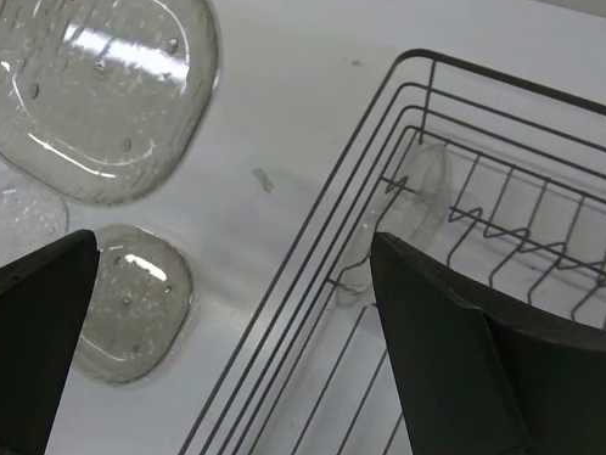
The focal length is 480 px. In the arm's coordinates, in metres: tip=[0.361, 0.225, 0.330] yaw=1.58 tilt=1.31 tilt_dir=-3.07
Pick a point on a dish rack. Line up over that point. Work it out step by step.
Dish rack: pixel (303, 402)
Spot straight below the gripper: (316, 344)
Gap right in the picture ≈ -0.012 m
Gap up in the picture ≈ -0.047 m
Picture right, in the arm's axes = (cos(yaw), sin(yaw)) = (cos(1.58), sin(1.58)) = (-0.009, 1.000)
Picture up, in the arm's axes = (-sin(yaw), cos(yaw)) = (-1.000, -0.009)
Move = gap right × picture right + gap up × picture up = -0.012 × (-0.009, 1.000) + (-0.047) × (-1.000, -0.009) = (0.047, -0.012) m
New position = tip + move = (0.361, 0.225) + (0.047, -0.012) = (0.408, 0.213) m
Distance to move = √(0.047² + (-0.012)²) = 0.049 m
Lined up before moving (within 0.02 m)? 0.049 ≥ 0.02, so no
